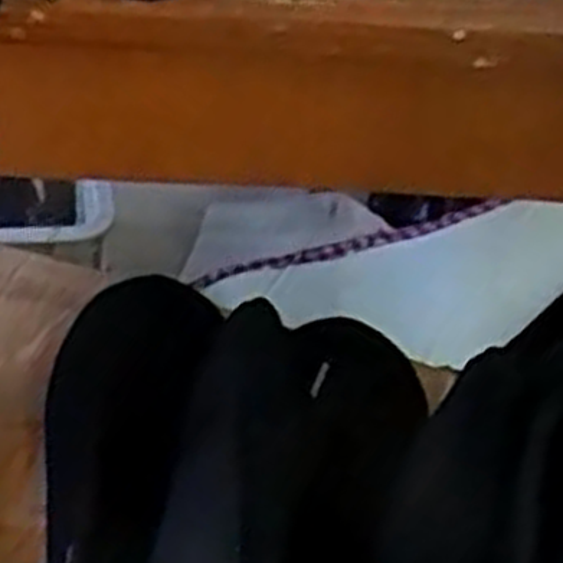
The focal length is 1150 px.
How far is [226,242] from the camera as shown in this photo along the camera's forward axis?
4.154ft

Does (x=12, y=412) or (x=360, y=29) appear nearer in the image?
(x=360, y=29)

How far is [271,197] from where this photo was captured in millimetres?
1229

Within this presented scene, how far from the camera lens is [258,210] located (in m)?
1.239

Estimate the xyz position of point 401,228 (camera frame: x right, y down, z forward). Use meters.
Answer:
(0.113, -0.050, 1.133)

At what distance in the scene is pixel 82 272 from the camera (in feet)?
2.557

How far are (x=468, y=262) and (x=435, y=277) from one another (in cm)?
3.1

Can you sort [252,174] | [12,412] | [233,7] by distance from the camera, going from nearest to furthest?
[233,7]
[252,174]
[12,412]

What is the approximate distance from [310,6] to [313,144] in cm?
7.3

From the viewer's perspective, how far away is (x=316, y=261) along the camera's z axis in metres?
1.079

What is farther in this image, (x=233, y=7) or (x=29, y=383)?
(x=29, y=383)

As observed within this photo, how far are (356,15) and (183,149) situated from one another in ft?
0.344

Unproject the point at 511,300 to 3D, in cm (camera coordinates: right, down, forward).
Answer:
(19.8, 1.7, 103.0)

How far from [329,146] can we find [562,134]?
10.5 centimetres

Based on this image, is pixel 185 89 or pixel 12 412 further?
pixel 12 412

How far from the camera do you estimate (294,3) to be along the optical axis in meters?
0.499

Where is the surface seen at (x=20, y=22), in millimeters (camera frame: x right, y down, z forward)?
(-112, -112, 495)

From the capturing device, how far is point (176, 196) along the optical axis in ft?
4.111

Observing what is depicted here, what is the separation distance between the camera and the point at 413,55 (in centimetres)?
51.4

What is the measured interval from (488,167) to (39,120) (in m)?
0.216

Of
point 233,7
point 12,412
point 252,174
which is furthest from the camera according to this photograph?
point 12,412

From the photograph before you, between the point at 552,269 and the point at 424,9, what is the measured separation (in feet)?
1.830
